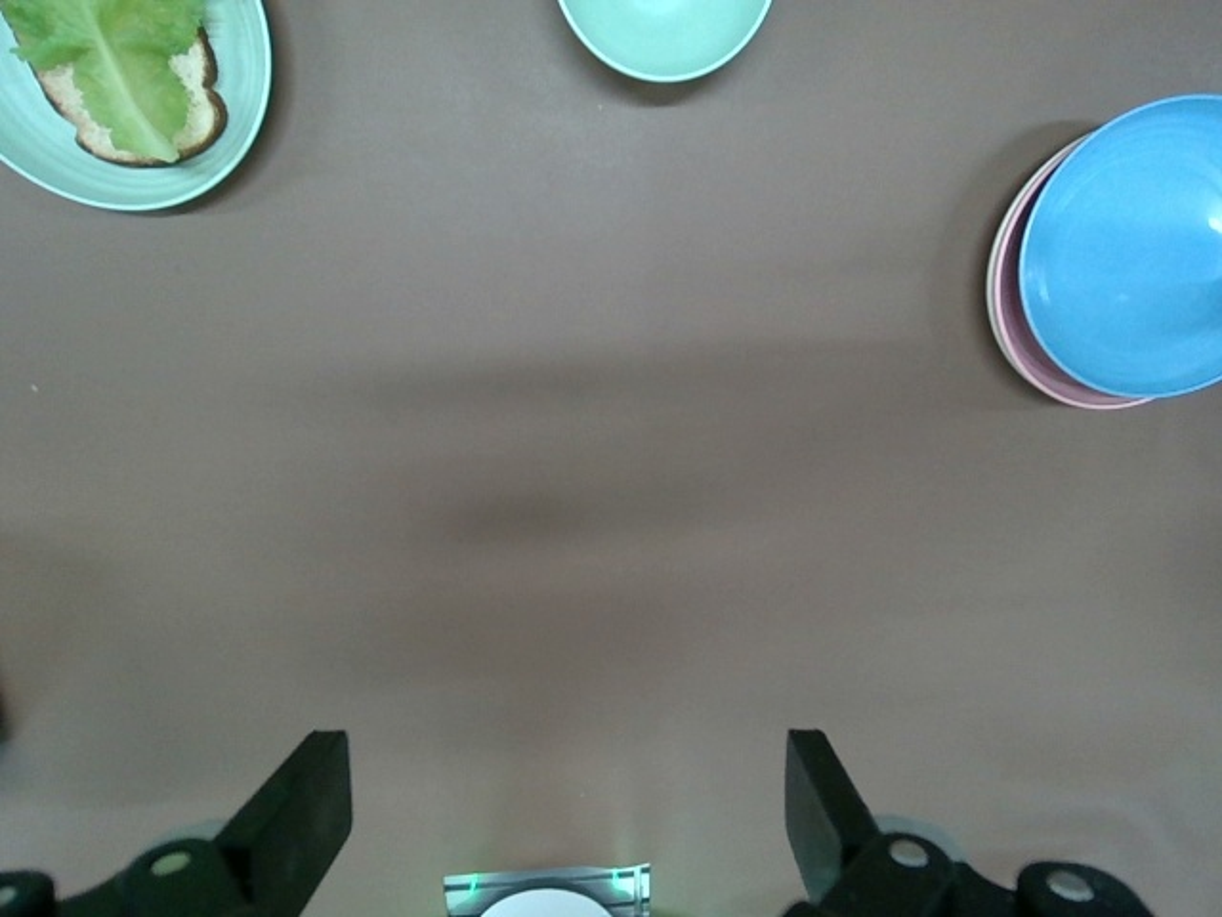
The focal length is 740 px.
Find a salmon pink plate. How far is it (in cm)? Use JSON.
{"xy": [1022, 342], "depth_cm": 54.6}
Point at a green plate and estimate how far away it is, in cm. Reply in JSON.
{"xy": [239, 115], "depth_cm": 47.1}
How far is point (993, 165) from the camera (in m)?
0.520
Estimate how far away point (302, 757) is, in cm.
13.6
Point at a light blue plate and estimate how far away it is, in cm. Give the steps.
Pixel: (1127, 251)
Edges: (1119, 117), (1119, 394)
Apparent size = 394 − 117 = 277 px
True size ≈ 19.6 cm
Distance = focal length × true size ÷ apparent size = 740 × 19.6 ÷ 277 = 52.4 cm
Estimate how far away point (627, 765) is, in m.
0.661
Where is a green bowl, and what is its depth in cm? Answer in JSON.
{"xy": [667, 29], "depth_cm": 47.0}
